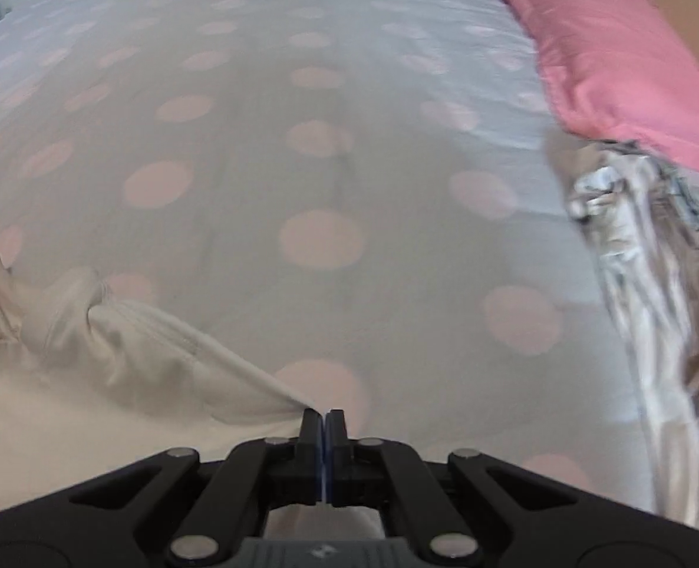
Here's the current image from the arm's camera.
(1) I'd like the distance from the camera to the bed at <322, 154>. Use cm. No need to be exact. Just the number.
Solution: 41
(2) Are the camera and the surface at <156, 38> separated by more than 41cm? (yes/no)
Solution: Yes
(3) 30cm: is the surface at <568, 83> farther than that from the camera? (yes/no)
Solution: Yes
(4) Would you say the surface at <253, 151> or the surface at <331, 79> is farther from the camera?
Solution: surface at <331, 79>
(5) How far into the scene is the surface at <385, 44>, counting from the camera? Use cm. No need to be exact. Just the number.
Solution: 59
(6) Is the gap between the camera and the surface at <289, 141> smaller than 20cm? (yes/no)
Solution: No
